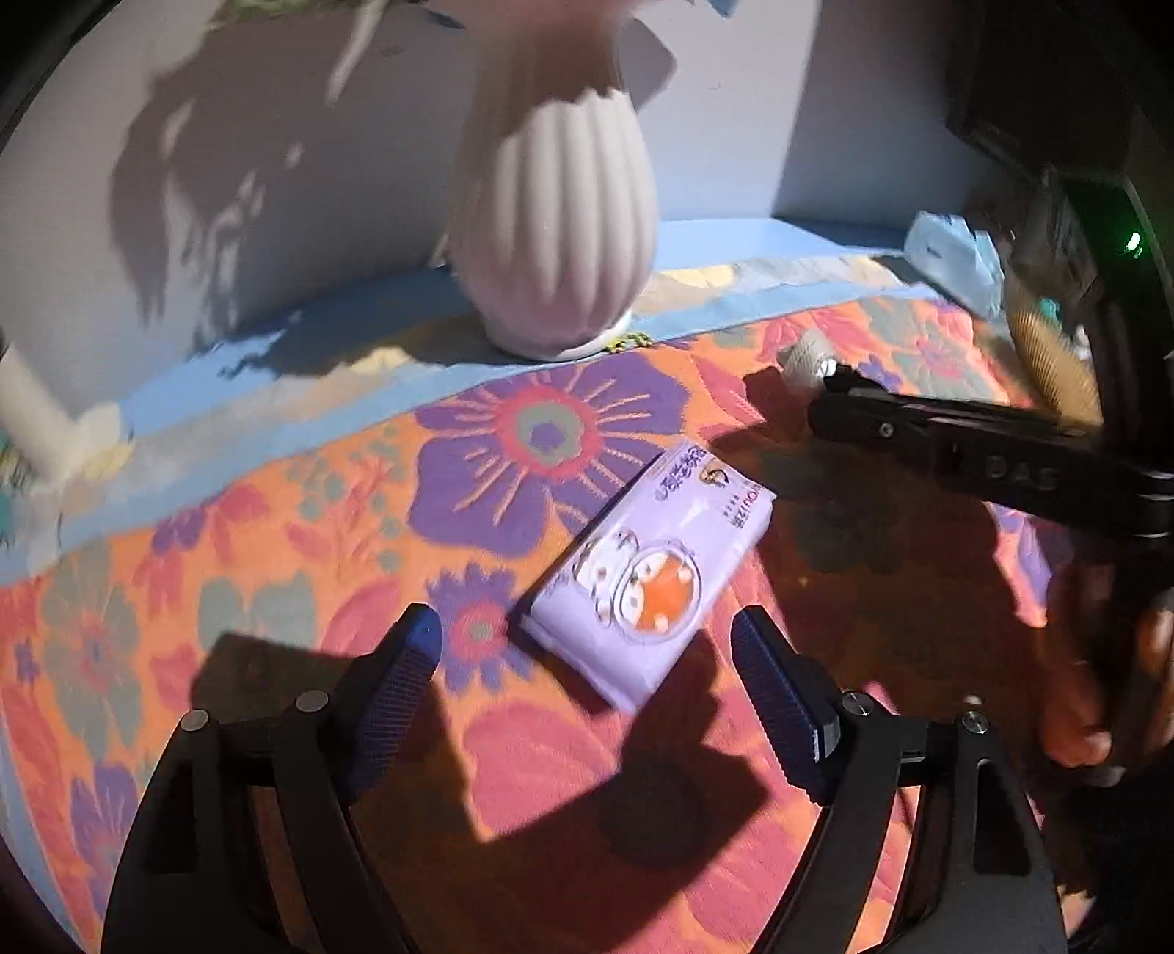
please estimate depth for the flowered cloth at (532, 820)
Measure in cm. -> 10.0cm
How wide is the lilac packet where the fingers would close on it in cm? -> 3.9cm
